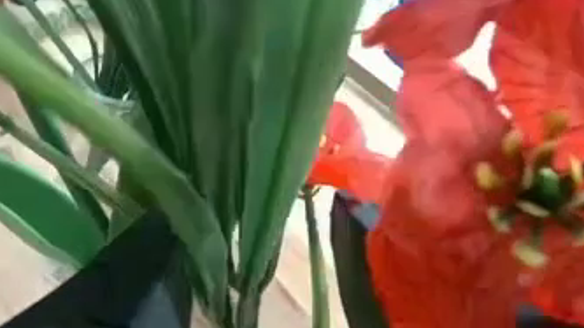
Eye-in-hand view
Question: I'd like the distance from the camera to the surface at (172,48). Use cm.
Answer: around 8.4 cm

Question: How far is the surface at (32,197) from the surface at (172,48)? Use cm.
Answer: around 6.1 cm

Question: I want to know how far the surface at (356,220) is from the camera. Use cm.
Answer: around 9.3 cm

